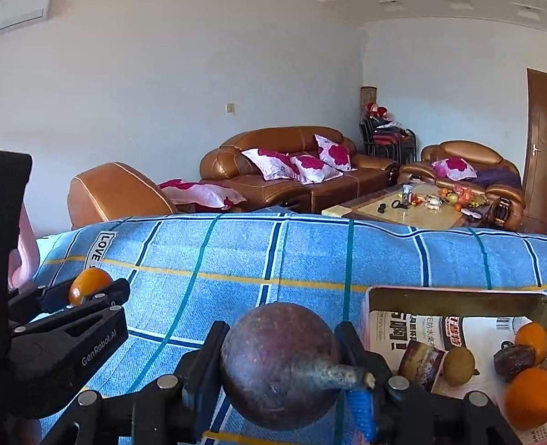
> Does pixel [409, 356] or pixel [472, 73] sit farther from the camera?
Pixel [472, 73]
> Would you say pixel [387, 207] is behind pixel [414, 251], depth-wise, from the camera's view?
Yes
> Which is nearest the camera out of pixel [409, 122] and pixel [241, 208]?
Pixel [241, 208]
> depth from camera for pixel [286, 64]
Use metres. A rough figure will do.
2.9m
> How far is pixel [286, 64] located from pixel [241, 208]? Use metres. A rough figure will do.
2.1m
